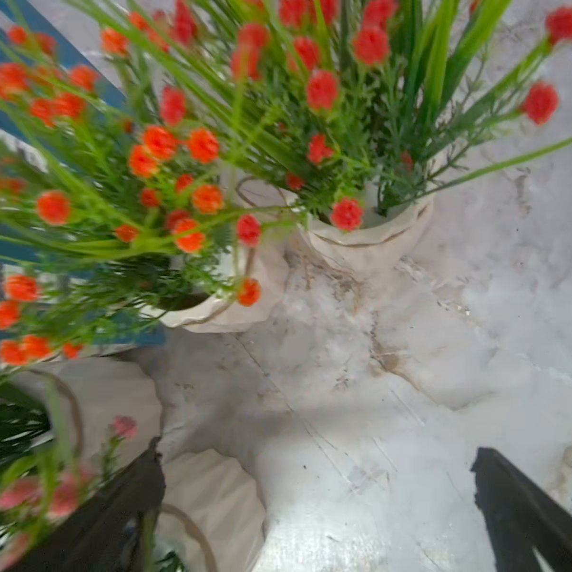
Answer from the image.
In which direction and by how much should the end effector translate sideways to align with the pink plant at (23, 493) in metres?
left: 0.102

Up or down from the gripper's aim in the wrist cam: how far to the pink plant at (23, 493) in metres?
down: 0.021

